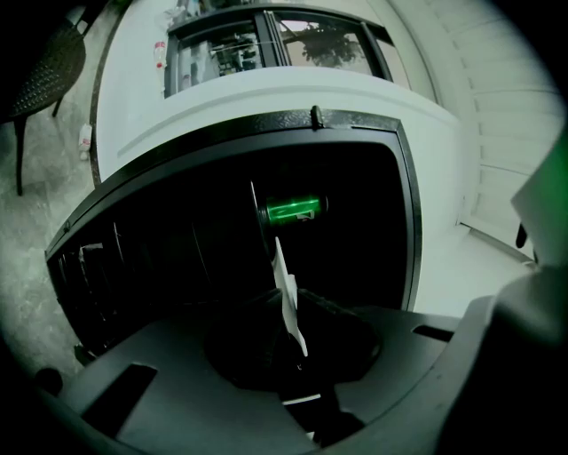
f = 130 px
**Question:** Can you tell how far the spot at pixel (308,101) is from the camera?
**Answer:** 36 centimeters

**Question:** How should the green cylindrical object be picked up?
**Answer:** Grip it gently around its middle so it isn't crushed, and draw it out without hitting the edges around it.

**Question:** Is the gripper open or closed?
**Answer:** It looks closed or nearly closed, with its pale fingertips close together.

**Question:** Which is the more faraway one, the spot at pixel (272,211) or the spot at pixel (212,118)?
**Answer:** the spot at pixel (212,118)

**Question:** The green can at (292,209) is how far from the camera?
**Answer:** 23 centimeters

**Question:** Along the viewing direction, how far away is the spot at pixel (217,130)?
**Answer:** 8 centimeters

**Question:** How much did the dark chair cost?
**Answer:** The photo can't tell that.

